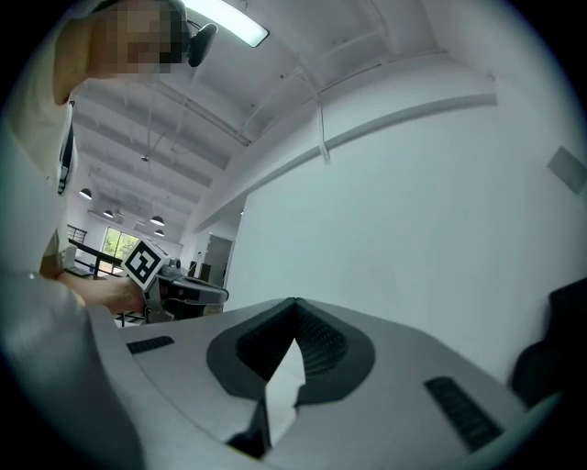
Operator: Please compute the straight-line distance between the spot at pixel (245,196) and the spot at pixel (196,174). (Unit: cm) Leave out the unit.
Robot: 285.8
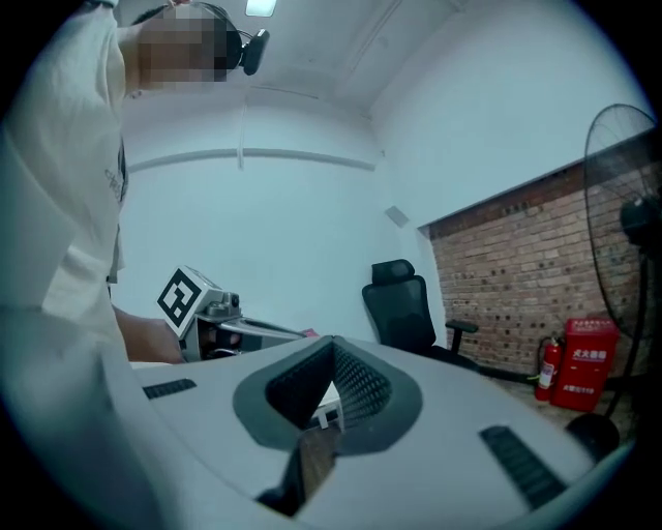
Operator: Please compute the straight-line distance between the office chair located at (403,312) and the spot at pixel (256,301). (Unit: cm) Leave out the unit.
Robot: 100.2
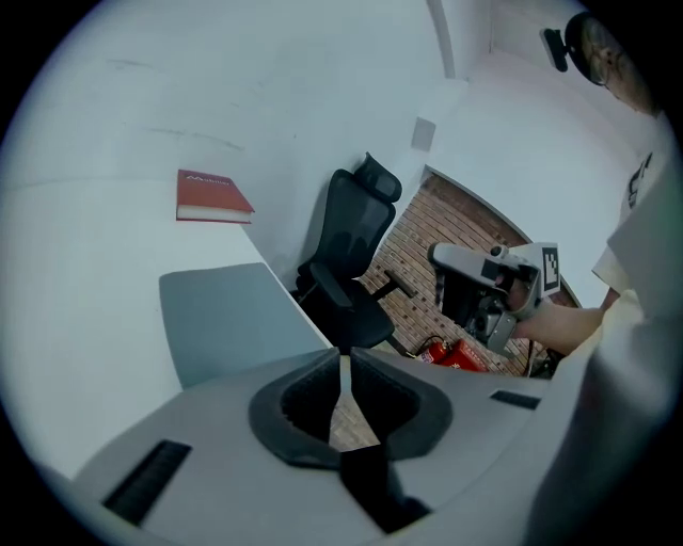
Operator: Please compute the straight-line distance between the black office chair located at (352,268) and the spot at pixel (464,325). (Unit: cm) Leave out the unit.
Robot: 82.7
